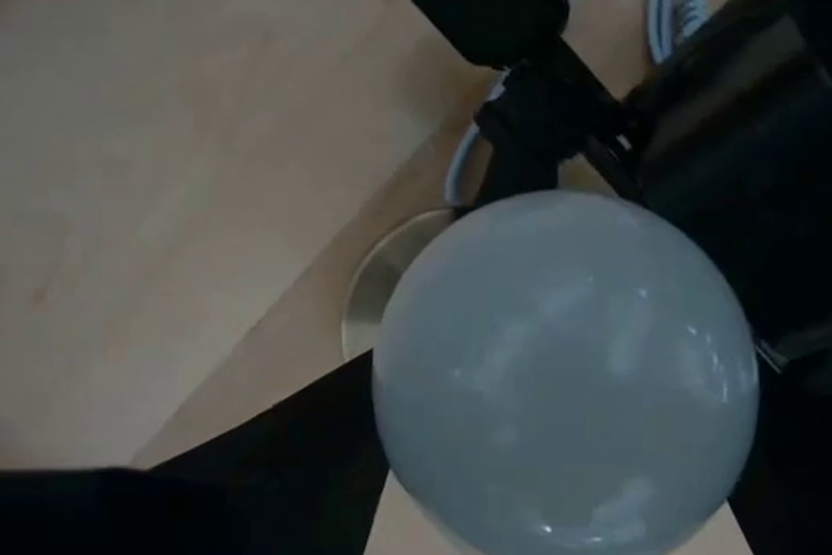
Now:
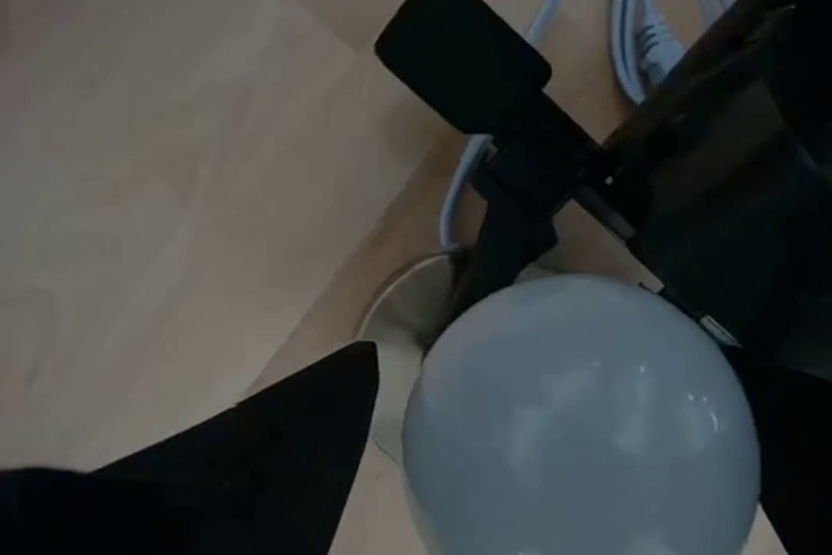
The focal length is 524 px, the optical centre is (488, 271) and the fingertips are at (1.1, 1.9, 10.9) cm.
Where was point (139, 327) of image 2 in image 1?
[148, 259]
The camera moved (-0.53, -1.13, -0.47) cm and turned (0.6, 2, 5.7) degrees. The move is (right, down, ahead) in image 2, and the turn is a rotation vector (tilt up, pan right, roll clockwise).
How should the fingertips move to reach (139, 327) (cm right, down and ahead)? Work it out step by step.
Match in image 1: (148, 259)
Lens distortion: small
With the camera's turn undone = (148, 259) rotated by (-0.6, -2, -5.7) degrees = (122, 300)
Disparity in y = 300 − 327 = -27 px
Pixels from centre = 300 − 271 = 29 px
Depth = (focal length × move down − pixels from centre × move ahead) ÷ disparity = (524 × (-1.13) − 29 × (-0.47)) ÷ (-27) = (-592.12 − (-13.63)) ÷ (-27) = -578.49 ÷ (-27) = 21.4 cm
Right of the camera ≈ -14.5 cm
Down from the camera ≈ 2.3 cm
Offset = (right, down, depth) − fingertips = (-14.5, 2.3, 21.4) − (1.1, 1.9, 10.9) = (-15.6, 0.4, 10.5) cm
Would the fingertips close on that exact spot? no
